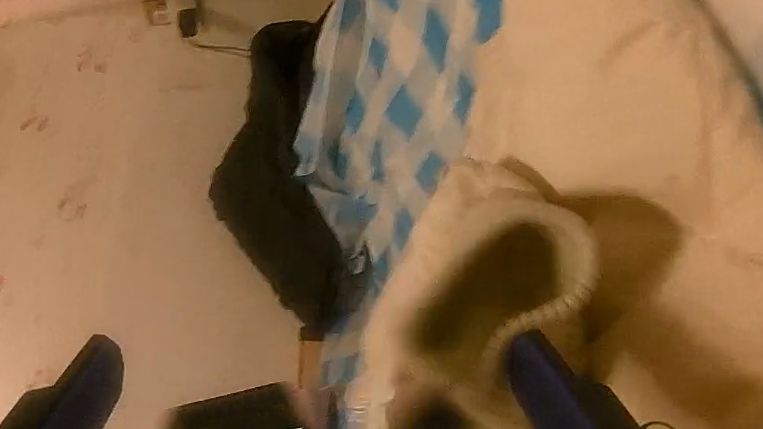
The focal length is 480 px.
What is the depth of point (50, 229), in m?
1.190
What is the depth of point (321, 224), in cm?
92.2
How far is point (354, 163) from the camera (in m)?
0.739
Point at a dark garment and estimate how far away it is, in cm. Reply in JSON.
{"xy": [268, 210], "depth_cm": 96.4}
